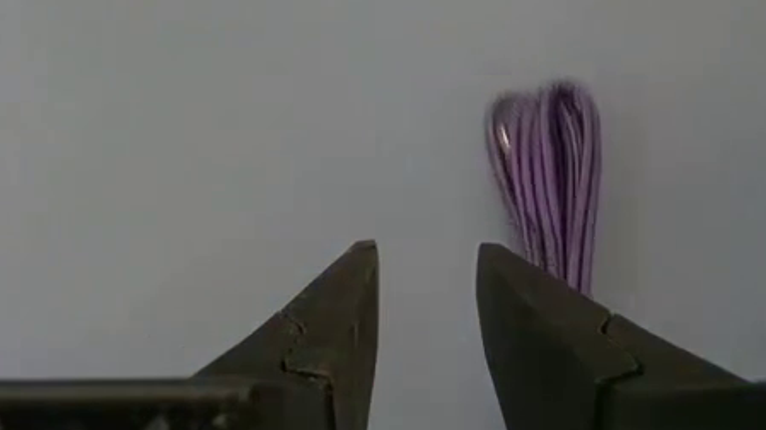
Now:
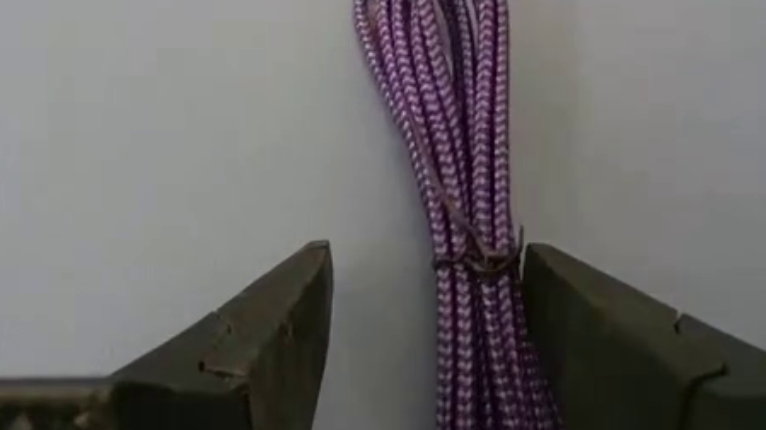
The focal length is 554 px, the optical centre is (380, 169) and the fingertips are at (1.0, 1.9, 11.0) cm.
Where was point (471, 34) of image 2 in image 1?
[574, 161]
